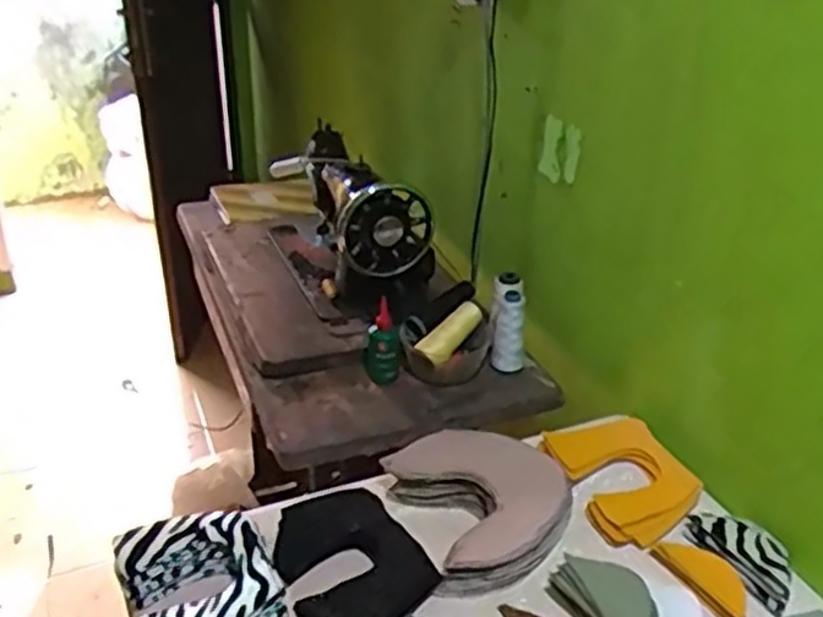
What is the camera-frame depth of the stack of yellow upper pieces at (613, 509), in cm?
91.6
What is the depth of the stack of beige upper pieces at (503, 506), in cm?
86.3
